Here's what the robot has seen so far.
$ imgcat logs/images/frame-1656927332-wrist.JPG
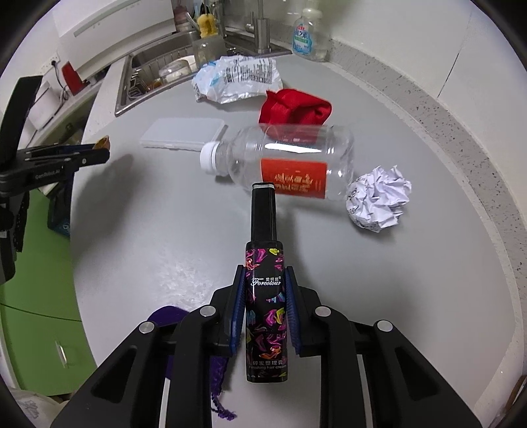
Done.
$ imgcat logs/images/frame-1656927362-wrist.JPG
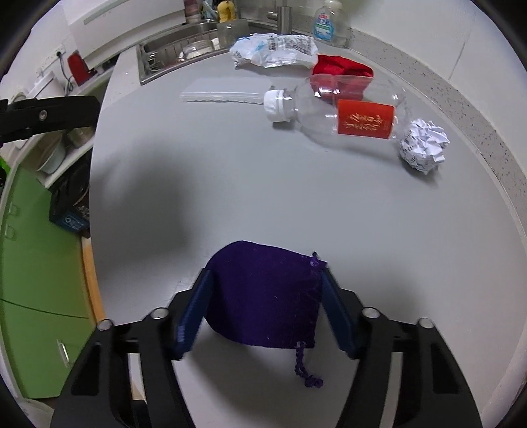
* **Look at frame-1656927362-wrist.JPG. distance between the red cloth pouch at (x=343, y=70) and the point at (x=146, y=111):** 0.247 m.
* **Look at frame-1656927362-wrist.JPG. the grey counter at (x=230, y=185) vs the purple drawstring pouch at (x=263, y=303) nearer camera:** The purple drawstring pouch.
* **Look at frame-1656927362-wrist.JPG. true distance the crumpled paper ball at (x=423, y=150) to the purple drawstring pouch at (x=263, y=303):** 0.172 m.
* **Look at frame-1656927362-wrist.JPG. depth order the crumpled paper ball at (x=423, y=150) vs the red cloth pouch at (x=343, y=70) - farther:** The red cloth pouch.
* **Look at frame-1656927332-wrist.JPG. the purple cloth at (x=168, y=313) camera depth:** 0.137 m.
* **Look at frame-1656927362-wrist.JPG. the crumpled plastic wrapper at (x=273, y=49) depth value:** 0.195 m.
